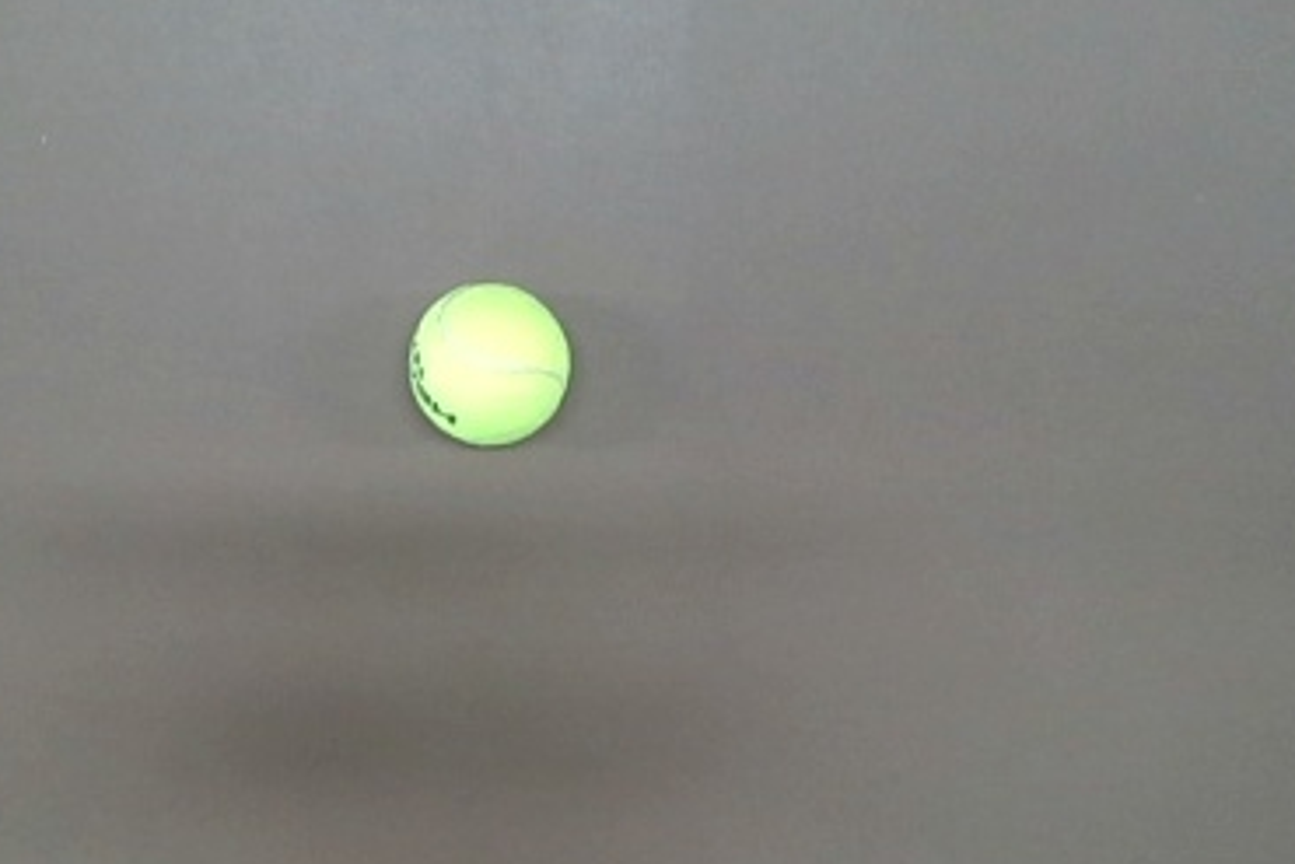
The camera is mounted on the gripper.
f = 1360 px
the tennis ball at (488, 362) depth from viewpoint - 52.9 cm
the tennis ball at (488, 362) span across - 6.6 cm
